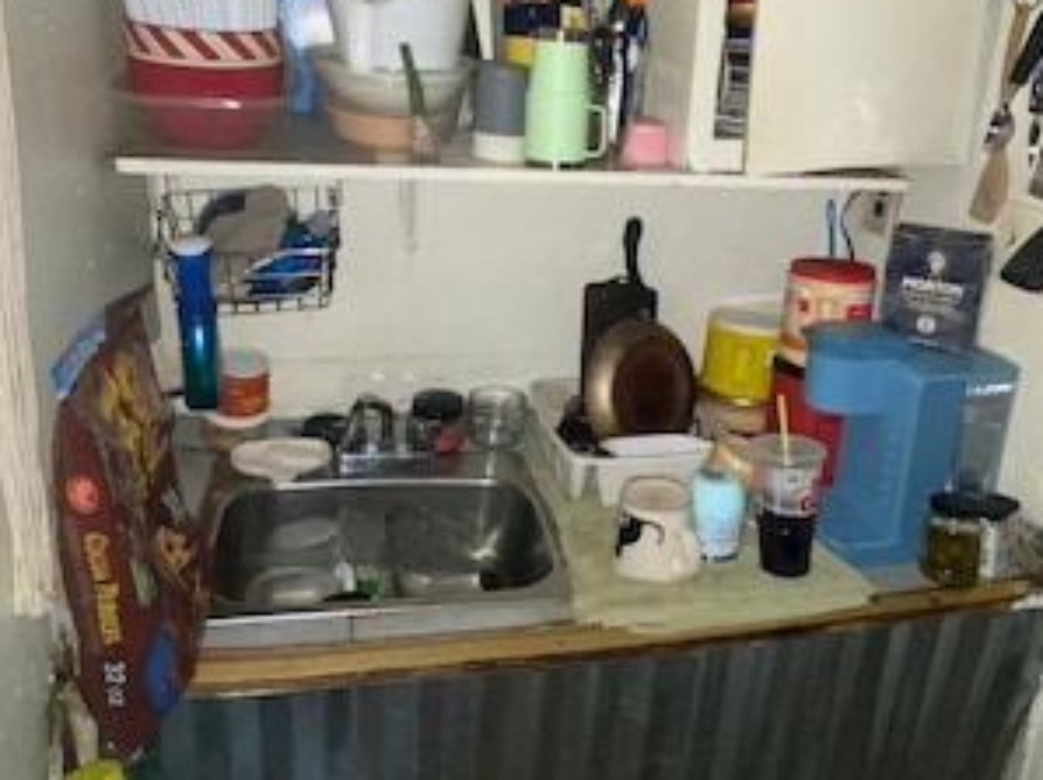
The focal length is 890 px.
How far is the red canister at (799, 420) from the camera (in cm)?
138.5
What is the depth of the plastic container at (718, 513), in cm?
124.5
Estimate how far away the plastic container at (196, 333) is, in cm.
135.4
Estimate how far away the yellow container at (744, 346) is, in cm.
156.1
